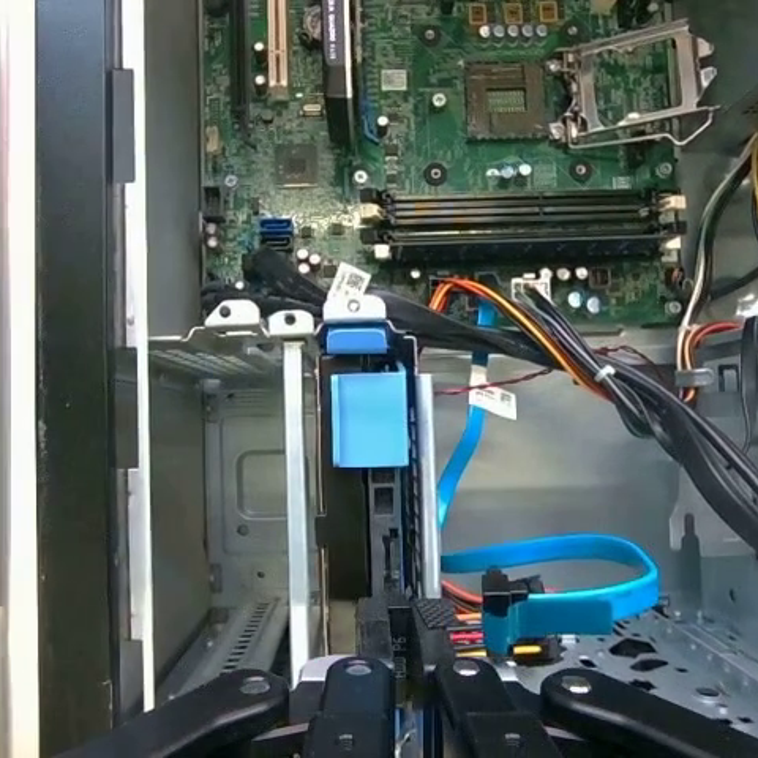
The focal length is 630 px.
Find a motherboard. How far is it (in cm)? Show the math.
Position in the image: (387, 135)
Opposite edges: (206, 165), (675, 165)
Size in the image = 675 - 206 = 469 px
True size ≈ 24.1 cm
Depth = focal length × true size / size in the image = 630 × 24.1 / 469 = 32.4 cm
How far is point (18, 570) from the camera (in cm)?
15.6
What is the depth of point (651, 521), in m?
0.33
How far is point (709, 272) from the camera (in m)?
0.32
